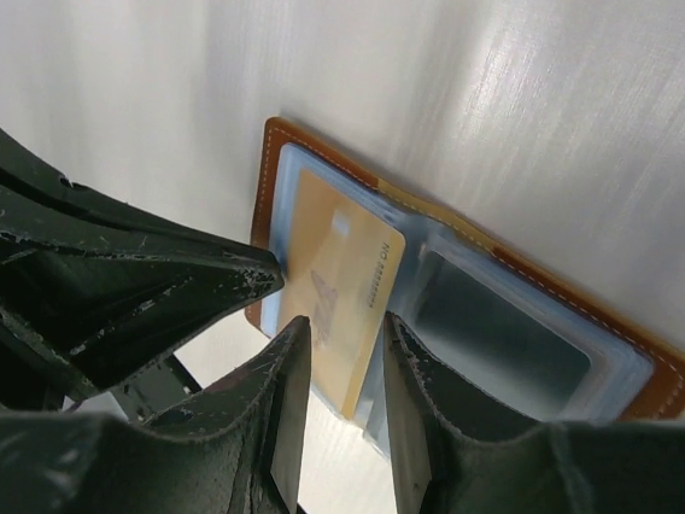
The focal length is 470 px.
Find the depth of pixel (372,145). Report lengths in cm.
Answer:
15.8 cm
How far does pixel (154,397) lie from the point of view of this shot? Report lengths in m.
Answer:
0.364 m
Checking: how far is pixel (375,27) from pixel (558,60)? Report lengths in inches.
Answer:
2.3 in
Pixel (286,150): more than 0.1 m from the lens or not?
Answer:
Yes
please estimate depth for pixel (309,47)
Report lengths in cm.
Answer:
16.8 cm
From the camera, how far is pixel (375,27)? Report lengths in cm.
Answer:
14.6 cm
